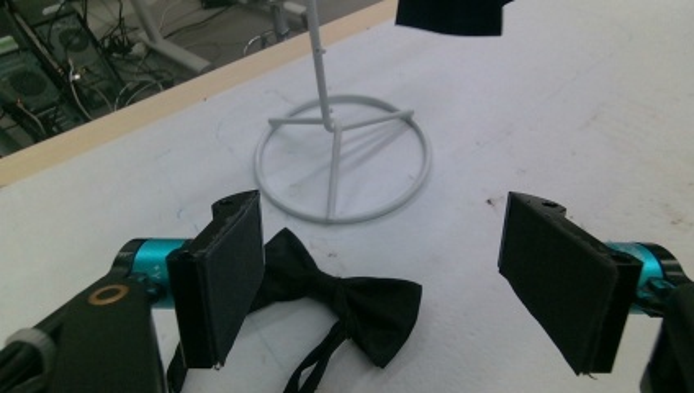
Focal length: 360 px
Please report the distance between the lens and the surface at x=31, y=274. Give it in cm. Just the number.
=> 22.8
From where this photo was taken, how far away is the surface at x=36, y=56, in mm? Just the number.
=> 1068
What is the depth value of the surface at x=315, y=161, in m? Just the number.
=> 0.278
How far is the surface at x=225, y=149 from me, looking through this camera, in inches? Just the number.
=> 11.4
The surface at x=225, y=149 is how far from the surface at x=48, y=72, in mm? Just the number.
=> 1215
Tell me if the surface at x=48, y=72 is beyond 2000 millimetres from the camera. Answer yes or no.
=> No
